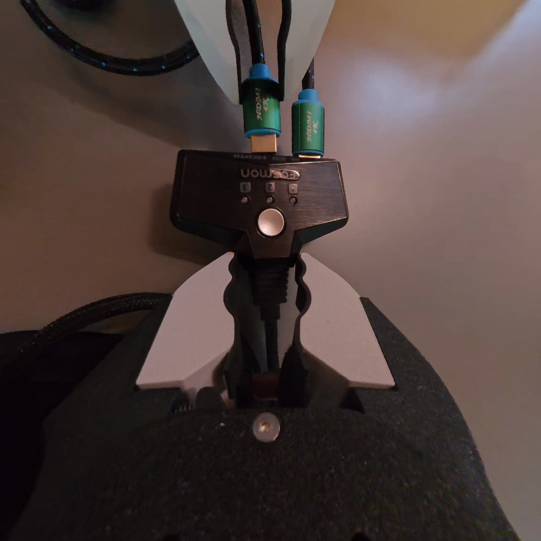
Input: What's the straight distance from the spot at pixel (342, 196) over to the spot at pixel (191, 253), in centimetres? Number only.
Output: 9.8
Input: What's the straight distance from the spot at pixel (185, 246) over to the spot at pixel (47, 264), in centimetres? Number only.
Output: 7.2
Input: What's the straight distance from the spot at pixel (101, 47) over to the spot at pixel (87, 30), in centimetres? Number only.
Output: 1.1
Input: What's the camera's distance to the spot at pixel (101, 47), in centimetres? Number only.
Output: 13.1
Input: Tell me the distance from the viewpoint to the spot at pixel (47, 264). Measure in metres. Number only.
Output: 0.124
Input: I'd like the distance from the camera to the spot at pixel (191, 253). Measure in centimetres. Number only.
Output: 14.2
